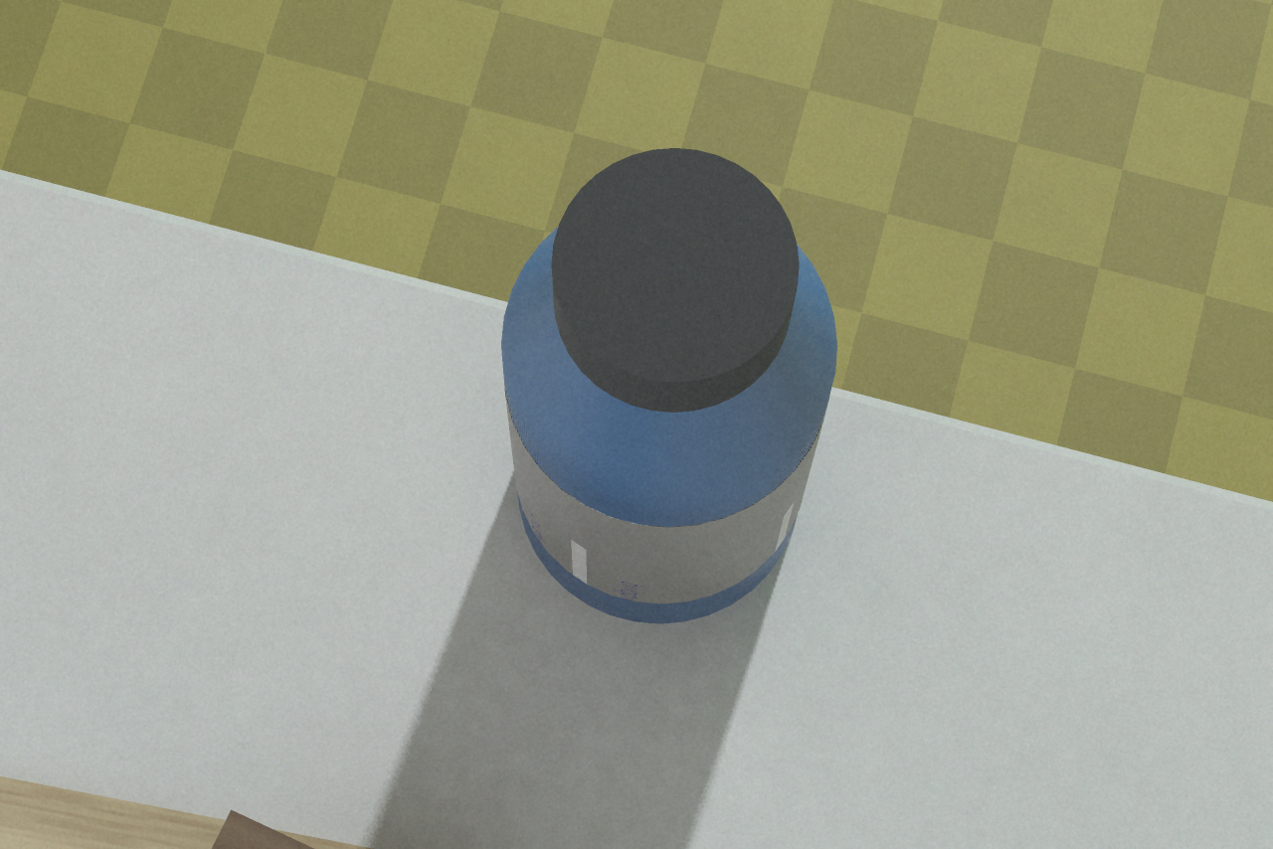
estimated 3D distance, the point at (654, 481) to the bottle located at (666, 386): 2.6 centimeters
depth to the point at (225, 845): 38.7 centimeters
estimated depth of the bottle located at (666, 386): 33.9 centimeters
the point at (663, 618) vs the point at (649, 397) nearer: the point at (649, 397)
the point at (225, 845) ↔ the point at (439, 811) distance: 4.9 centimeters
nearest pick (the point at (902, 61), the point at (439, 811)): the point at (439, 811)
estimated depth of the point at (85, 383): 44.6 centimeters
